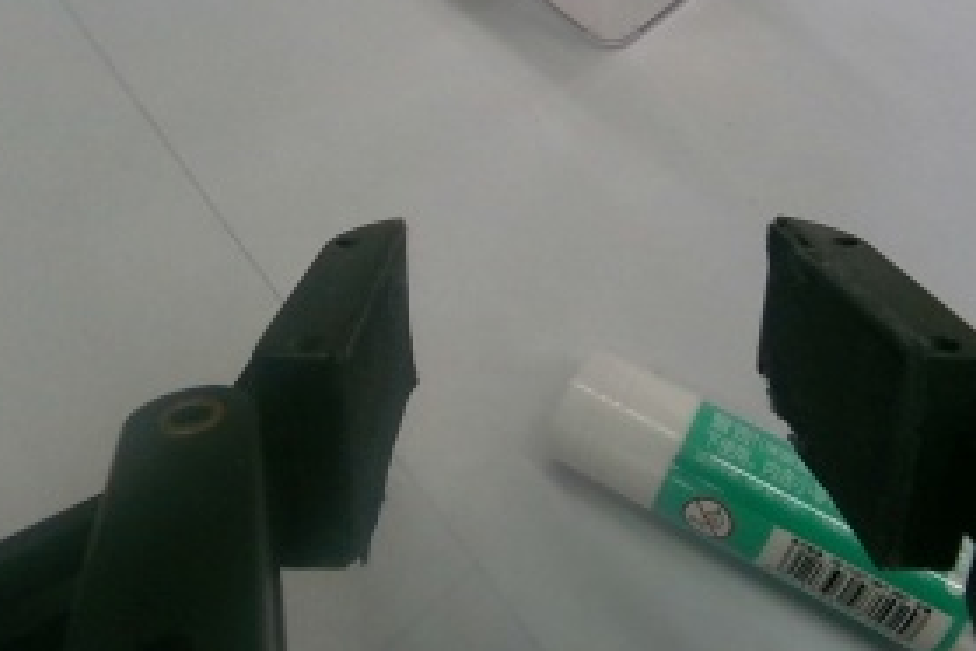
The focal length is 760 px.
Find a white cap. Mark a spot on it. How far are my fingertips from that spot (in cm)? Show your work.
Where the fingertips would meet: at (579, 292), depth ≈ 11.2 cm
White cap: at (620, 421), depth ≈ 15.5 cm
Forward = object depth − fingertip depth = 15.5 − 11.2 = 4.3 cm
Right of the fingertips ≈ 1.2 cm
Down from the fingertips ≈ 3.0 cm
Total distance = √(forward² + right² + down²) = √(4.3² + 1.2² + 3.0²) = 5.4 cm
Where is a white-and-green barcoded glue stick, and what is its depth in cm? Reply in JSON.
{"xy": [666, 449], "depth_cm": 15.1}
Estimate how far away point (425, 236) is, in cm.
20.5
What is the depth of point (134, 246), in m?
0.21
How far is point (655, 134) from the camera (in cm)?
21.3
